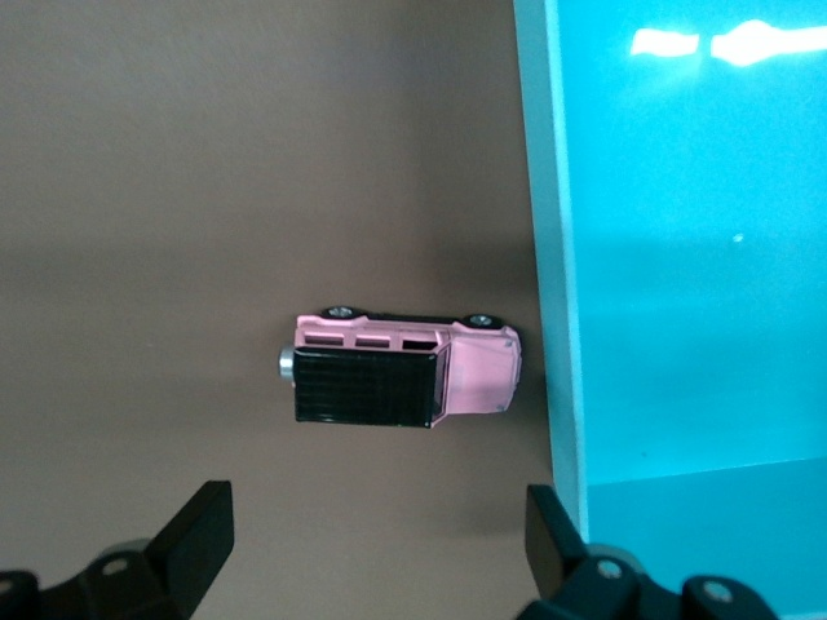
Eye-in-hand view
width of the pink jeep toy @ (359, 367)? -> Approx. 60 mm.
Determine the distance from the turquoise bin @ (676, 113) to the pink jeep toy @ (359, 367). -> Approx. 209 mm.
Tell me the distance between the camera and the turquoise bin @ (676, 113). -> Approx. 256 mm.
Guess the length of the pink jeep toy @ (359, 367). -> Approx. 128 mm.
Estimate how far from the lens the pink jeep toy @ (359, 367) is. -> Approx. 250 mm.
